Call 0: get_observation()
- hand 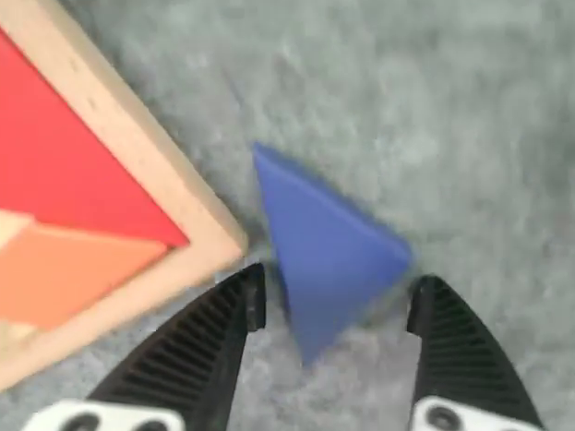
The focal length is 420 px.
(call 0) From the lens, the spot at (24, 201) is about 11.0 cm away.
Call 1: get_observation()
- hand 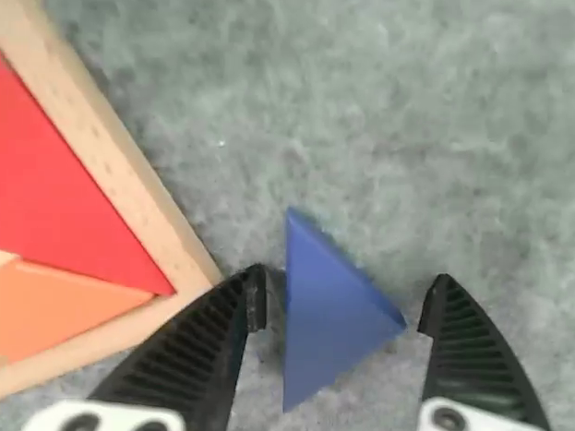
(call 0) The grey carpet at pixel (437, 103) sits 10.3 cm from the camera.
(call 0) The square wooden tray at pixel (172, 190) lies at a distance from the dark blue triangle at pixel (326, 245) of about 4.4 cm.
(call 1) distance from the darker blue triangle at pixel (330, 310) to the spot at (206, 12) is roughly 8.5 cm
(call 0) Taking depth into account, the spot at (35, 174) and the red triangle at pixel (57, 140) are 1.2 cm apart.
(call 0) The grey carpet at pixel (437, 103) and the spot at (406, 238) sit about 3.9 cm from each other.
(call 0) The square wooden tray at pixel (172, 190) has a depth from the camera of 10.7 cm.
